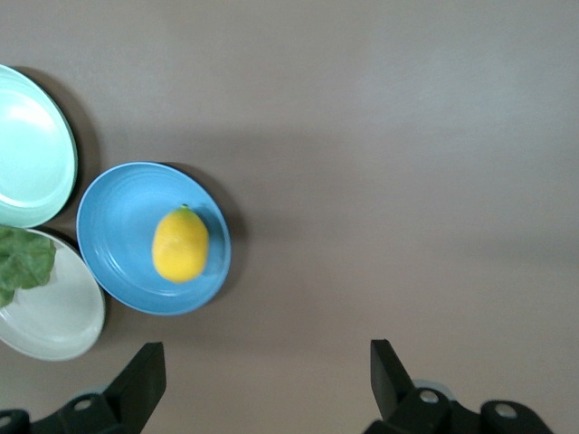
**Viewing the camera frame correctly, on which side of the gripper is the lemon seen at (x=182, y=235), left or right?**
Left

**Should a person facing the camera turn left to look at the lemon seen at (x=182, y=235)?**
No

